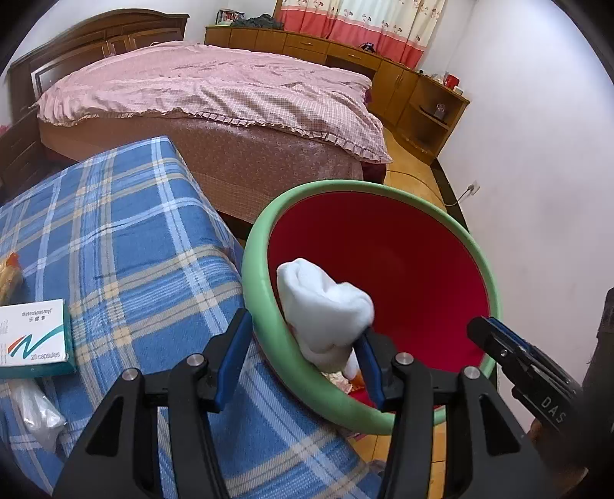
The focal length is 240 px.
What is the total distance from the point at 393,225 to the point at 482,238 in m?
1.207

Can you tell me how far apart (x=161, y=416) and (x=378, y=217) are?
0.276 metres

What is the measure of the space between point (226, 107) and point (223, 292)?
60.6 centimetres

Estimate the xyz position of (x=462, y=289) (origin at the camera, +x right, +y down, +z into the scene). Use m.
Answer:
(0.178, 0.040, 0.221)

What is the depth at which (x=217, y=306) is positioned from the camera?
146 millimetres

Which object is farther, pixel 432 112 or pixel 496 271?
pixel 432 112

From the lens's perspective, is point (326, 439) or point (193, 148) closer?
point (326, 439)

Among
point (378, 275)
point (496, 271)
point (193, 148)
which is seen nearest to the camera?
point (378, 275)

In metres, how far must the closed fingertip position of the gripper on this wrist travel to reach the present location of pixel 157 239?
0.133

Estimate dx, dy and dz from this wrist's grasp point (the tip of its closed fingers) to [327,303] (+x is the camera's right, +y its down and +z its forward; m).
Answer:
(0.010, -0.014, -0.032)

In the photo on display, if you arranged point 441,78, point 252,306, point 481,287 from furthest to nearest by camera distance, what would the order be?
point 441,78 > point 481,287 > point 252,306

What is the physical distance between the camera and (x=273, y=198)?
65.5cm

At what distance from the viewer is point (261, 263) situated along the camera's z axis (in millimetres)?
138

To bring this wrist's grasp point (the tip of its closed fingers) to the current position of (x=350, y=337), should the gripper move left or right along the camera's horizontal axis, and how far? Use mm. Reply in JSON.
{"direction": "right", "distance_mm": 20}

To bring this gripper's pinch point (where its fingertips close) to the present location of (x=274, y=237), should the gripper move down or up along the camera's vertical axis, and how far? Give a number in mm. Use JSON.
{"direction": "up", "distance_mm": 47}

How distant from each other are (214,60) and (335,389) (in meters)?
1.647

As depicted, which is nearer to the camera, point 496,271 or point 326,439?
point 326,439

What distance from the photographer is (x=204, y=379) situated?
0.069m

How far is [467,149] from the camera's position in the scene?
135.5 centimetres

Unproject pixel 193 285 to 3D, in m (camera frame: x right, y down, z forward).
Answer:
(-0.077, 0.022, 0.150)

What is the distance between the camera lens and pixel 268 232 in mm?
157

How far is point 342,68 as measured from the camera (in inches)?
81.86

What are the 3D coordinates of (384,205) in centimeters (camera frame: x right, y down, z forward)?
(9.2, -5.6, 25.7)

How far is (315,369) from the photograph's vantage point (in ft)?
0.356

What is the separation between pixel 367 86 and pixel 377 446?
2014 mm

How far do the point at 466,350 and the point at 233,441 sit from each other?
21.2 cm

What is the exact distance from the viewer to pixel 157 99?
0.543 metres
